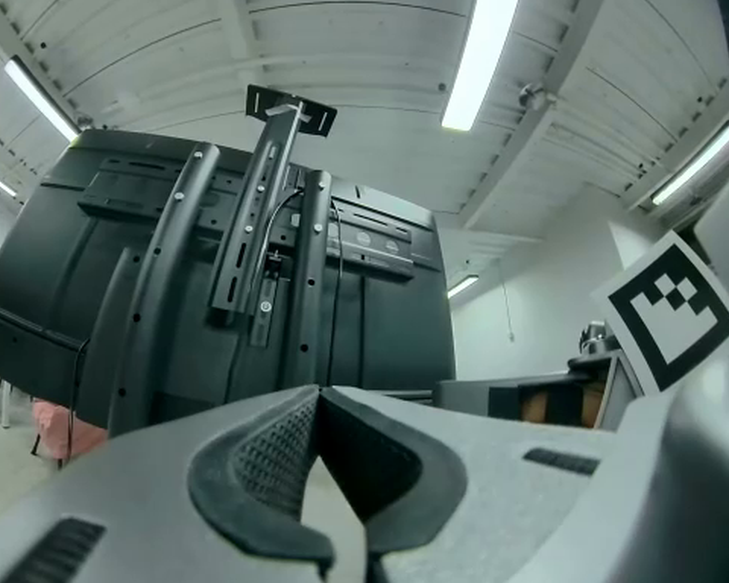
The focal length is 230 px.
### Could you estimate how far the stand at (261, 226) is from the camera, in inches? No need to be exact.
14 inches

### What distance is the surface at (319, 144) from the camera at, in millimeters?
1805 millimeters

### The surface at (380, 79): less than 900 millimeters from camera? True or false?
false

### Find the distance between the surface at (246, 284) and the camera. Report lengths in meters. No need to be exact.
0.31 meters

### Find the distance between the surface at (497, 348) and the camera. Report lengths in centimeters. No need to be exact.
385 centimeters

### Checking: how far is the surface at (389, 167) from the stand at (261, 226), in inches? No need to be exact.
84 inches

